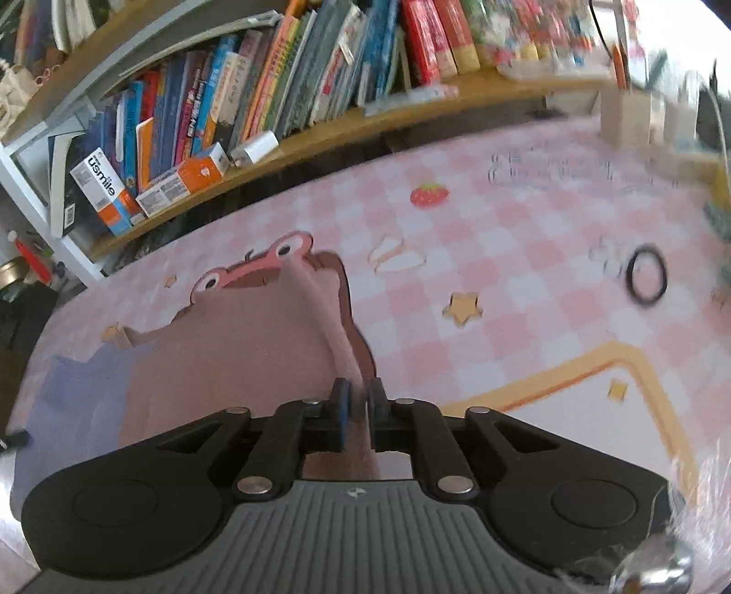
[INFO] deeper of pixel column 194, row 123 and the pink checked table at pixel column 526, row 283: pixel column 194, row 123
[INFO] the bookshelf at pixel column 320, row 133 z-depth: 0.407 m
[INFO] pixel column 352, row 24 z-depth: 0.330 m
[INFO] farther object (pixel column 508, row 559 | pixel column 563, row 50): pixel column 563, row 50
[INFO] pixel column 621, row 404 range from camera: 0.132 m
